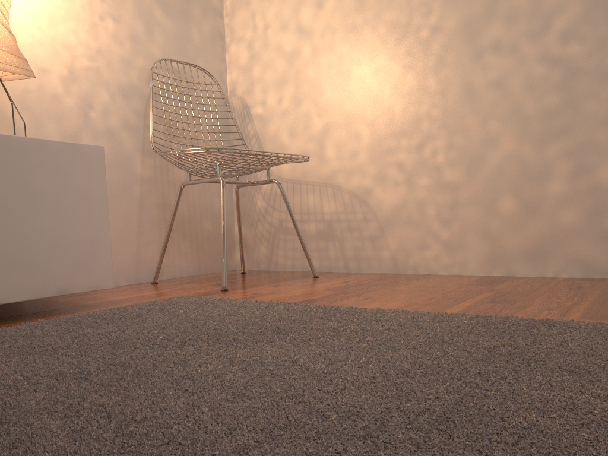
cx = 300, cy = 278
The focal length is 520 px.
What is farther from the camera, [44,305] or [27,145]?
[44,305]

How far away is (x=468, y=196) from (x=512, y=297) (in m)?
0.65

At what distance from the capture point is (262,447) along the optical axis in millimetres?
441

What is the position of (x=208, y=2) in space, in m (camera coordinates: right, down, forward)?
(-0.41, -1.25, 2.37)

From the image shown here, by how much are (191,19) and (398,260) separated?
54.3 inches

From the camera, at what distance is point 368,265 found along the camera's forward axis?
85.3 inches

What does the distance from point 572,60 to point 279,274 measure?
4.31 feet

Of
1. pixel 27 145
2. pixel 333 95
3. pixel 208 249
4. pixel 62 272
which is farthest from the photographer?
pixel 208 249

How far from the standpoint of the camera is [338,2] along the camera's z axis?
6.94ft

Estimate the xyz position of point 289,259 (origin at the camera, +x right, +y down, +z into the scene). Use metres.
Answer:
(-0.05, -0.09, 2.39)

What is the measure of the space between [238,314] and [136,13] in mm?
1529

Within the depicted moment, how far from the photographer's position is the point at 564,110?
1.71 m

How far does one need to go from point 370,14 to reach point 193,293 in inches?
50.8

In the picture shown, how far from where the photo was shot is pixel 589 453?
0.41 m

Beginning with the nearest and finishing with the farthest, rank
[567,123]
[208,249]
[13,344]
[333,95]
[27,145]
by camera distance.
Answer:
1. [13,344]
2. [27,145]
3. [567,123]
4. [333,95]
5. [208,249]

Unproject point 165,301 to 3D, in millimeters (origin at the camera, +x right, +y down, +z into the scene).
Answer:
(-351, 59, 1370)

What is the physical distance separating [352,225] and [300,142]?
446 mm

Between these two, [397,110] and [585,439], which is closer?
[585,439]

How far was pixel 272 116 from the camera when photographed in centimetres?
236

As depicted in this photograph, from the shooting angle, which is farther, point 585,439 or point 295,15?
point 295,15

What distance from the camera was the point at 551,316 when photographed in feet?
3.57

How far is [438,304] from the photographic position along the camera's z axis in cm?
130

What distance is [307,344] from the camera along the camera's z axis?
0.82 metres
